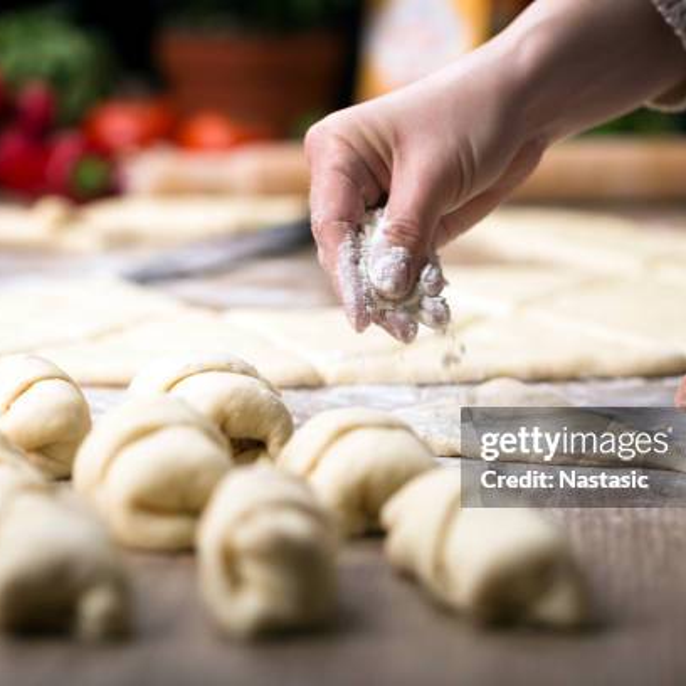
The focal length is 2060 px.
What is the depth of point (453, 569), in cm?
73.0
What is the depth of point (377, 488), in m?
0.771
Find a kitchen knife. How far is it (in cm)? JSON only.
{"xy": [221, 253], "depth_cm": 112.8}
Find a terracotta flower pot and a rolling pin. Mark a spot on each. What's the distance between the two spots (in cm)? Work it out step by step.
Terracotta flower pot: pixel (254, 74), depth ≈ 147.7 cm
Rolling pin: pixel (543, 182), depth ≈ 131.7 cm
Gap in the image plane ≈ 21.3 cm
Depth gap = 147.7 − 131.7 = 16.0 cm
Distance = √(gap in the image plane² + depth gap²) = √(21.3² + 16.0²) = 26.6 cm
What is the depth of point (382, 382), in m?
0.929
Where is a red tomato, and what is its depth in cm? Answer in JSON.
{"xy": [217, 133], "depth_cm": 140.9}
